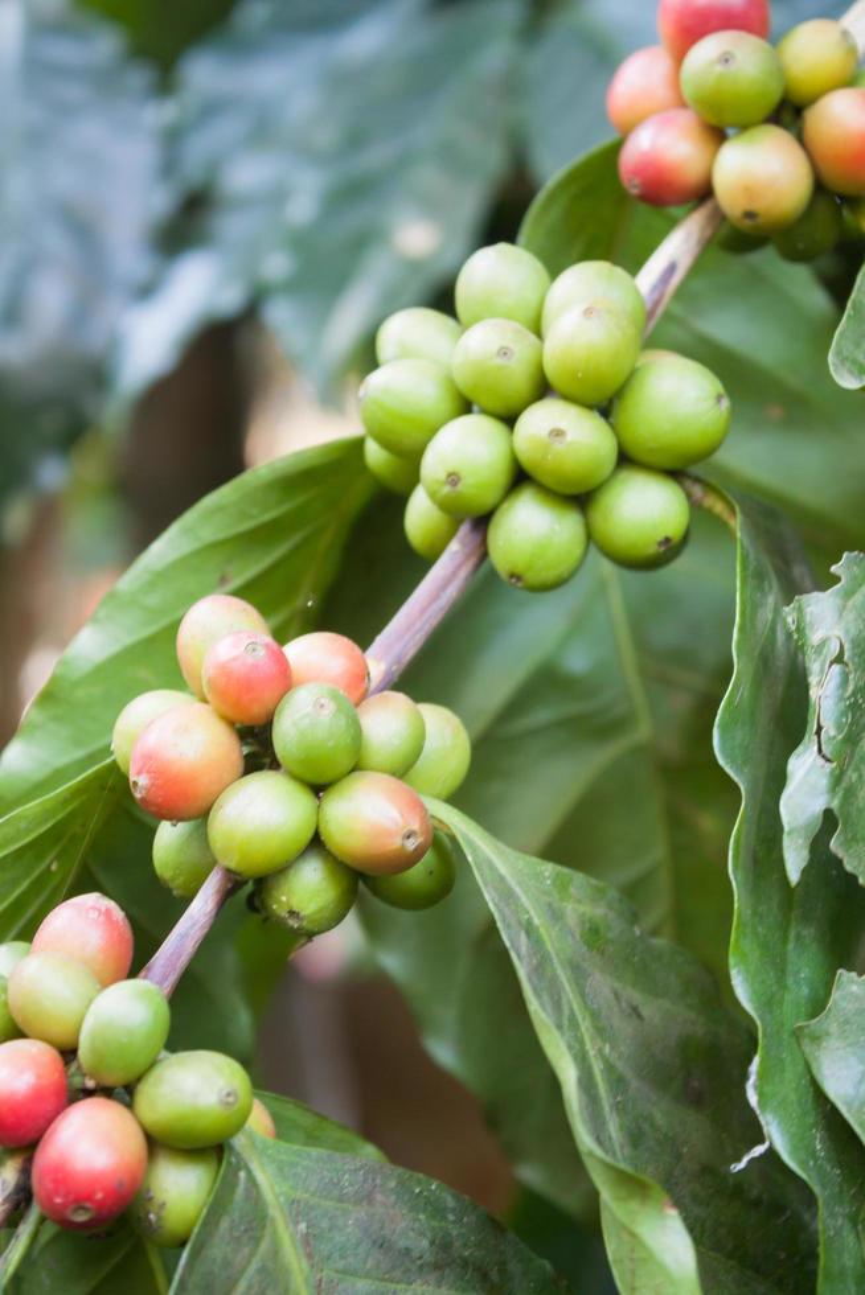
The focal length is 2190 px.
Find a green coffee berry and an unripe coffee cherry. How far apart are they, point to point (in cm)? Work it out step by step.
Green coffee berry: pixel (193, 1100), depth ≈ 25.1 cm
Unripe coffee cherry: pixel (89, 1164), depth ≈ 24.3 cm
Offset in the image plane ≈ 1.2 cm
Depth offset = 25.1 - 24.3 = 0.8 cm
Distance = √(offset in the image plane² + depth offset²) = √(1.2² + 0.8²) = 1.4 cm
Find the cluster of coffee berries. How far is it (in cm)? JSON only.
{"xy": [532, 431], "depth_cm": 28.8}
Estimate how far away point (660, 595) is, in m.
0.386
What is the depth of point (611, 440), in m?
0.293
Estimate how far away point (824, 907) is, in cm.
28.2
